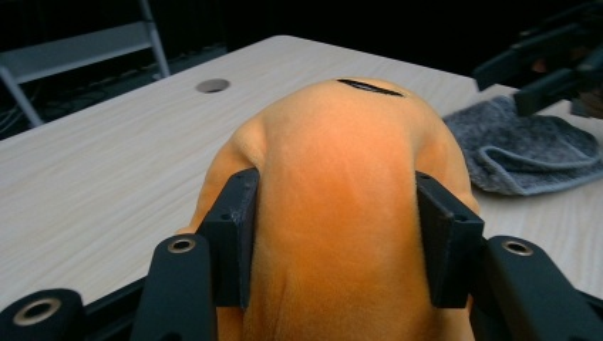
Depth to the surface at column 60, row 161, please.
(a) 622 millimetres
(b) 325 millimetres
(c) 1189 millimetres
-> b
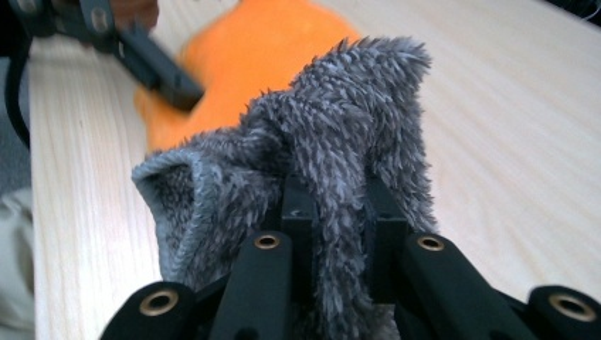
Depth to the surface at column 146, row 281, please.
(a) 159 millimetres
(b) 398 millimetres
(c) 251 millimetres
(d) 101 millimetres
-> a
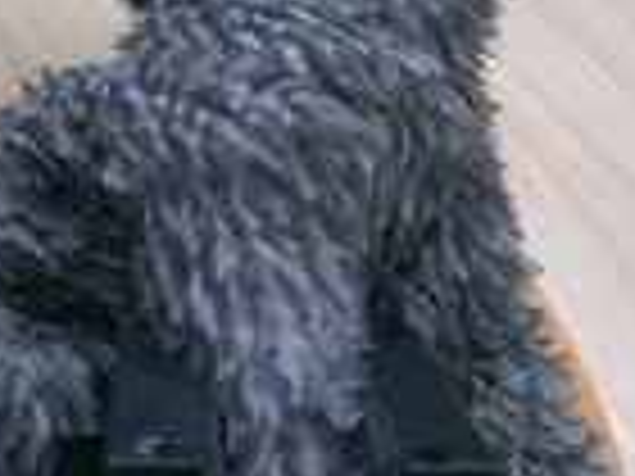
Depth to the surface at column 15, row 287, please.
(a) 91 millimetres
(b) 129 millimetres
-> a
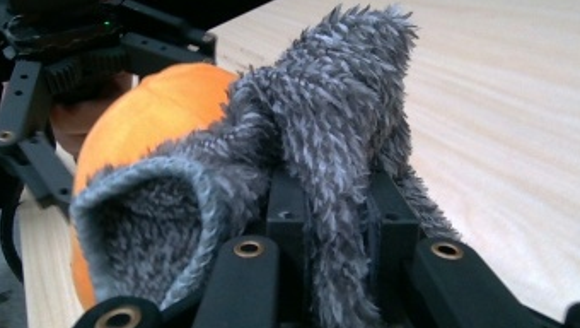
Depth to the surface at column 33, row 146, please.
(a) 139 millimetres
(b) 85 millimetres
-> a
